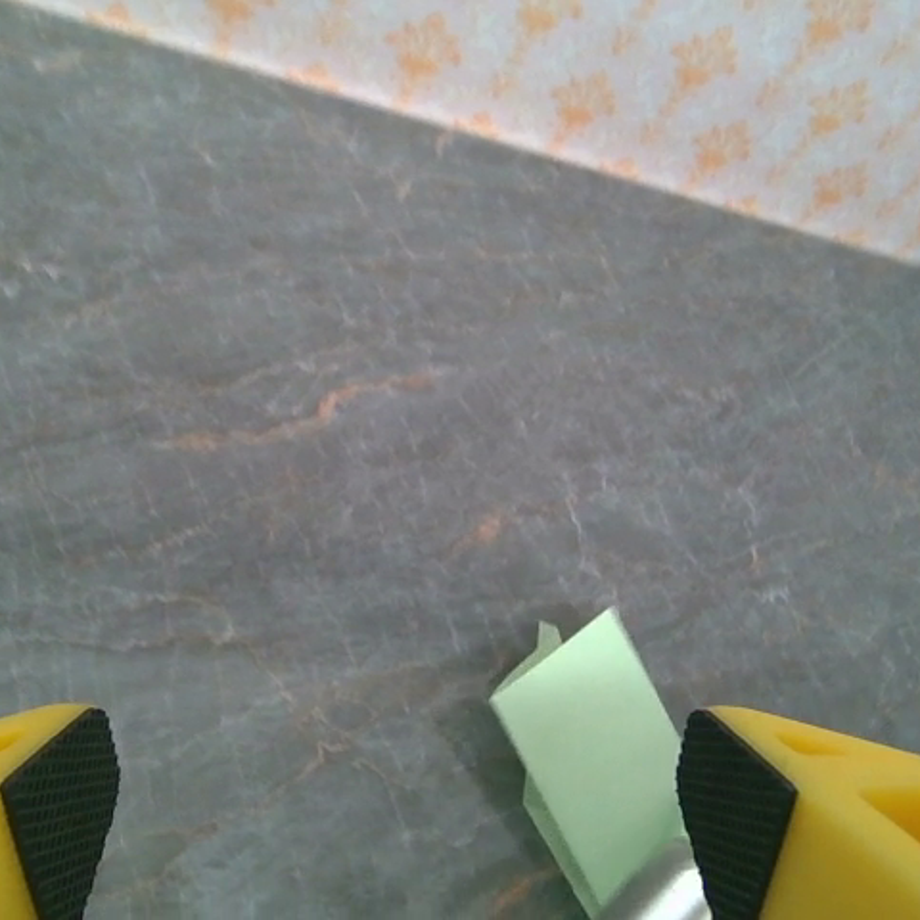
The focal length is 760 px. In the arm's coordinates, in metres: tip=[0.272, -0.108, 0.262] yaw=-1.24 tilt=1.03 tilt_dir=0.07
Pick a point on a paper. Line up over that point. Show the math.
Paper: at (581, 713)
Where the gripper would land: (155, 848)
Offset right in the picture ≈ 0.183 m
Offset up in the picture ≈ 0.058 m
Picture right, in the arm's axes = (cos(yaw), sin(yaw)) = (cos(-1.24), sin(-1.24)) = (0.325, -0.946)
Picture up, in the arm's axes = (-sin(yaw), cos(yaw)) = (0.946, 0.325)
Move = offset right * picture right + offset up * picture up = 0.183 * (0.325, -0.946) + 0.058 * (0.946, 0.325) = (0.114, -0.154) m
New position = tip + move = (0.272, -0.108) + (0.114, -0.154) = (0.386, -0.262) m
Distance to move = sqrt(0.114^2 + (-0.154)^2) = 0.192 m
Lined up to begin with (within 0.02 m)? 0.192 >= 0.02, so no
